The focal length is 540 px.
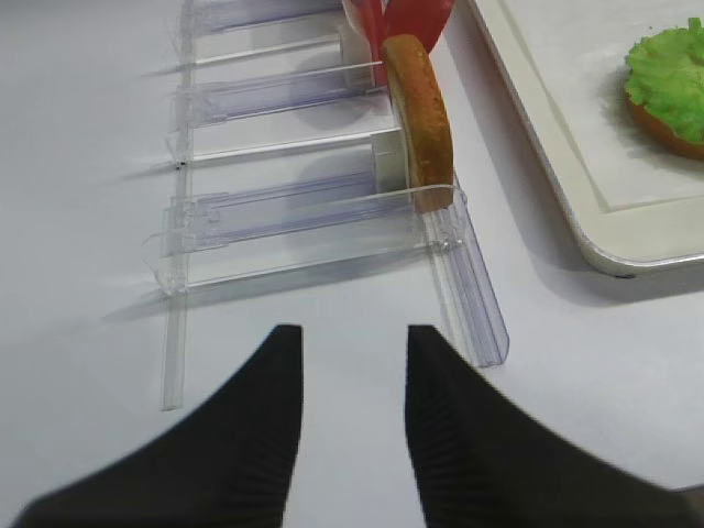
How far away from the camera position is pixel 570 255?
300mm

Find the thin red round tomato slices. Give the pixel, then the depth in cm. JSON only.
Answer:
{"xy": [402, 17], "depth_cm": 30.9}

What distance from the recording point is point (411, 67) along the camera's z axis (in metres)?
0.248

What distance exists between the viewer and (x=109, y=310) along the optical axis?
1.007 feet

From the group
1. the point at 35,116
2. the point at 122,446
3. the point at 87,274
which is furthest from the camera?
the point at 35,116

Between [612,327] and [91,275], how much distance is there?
0.953 ft

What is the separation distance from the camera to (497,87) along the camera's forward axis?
0.366 metres

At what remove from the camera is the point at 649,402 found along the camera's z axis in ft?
0.850

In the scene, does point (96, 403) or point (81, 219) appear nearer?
point (96, 403)

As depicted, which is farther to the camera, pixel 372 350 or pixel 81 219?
pixel 81 219

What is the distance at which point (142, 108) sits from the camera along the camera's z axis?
380 mm

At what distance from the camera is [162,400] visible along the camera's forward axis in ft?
0.920

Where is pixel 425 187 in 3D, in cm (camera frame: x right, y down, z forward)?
(3.5, -2.5, 26.3)

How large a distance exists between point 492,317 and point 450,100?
0.522 ft

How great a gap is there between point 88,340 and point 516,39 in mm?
331

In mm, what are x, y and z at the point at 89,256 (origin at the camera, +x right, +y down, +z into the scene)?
(-158, 11, 325)

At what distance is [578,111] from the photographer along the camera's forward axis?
1.108 feet

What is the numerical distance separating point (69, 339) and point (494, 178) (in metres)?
0.262
